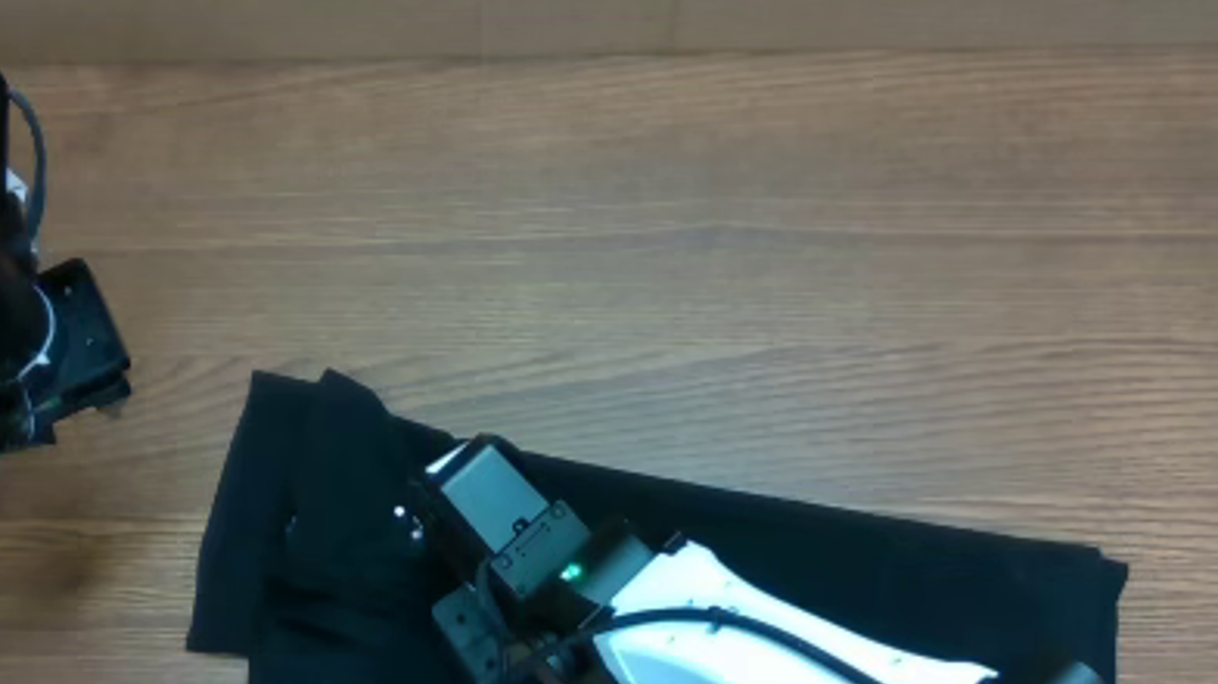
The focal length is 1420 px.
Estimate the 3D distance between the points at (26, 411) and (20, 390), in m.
0.01
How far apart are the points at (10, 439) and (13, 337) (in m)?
0.08
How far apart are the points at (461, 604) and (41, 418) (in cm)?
25.0
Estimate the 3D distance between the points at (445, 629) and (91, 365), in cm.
24.3
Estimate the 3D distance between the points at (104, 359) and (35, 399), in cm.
3.9
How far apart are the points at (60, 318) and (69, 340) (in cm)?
1.2
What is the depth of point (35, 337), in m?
0.68
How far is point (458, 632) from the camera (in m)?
0.81
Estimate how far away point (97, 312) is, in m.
0.72
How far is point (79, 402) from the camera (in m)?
0.73
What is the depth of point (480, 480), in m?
0.69
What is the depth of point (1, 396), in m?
0.71
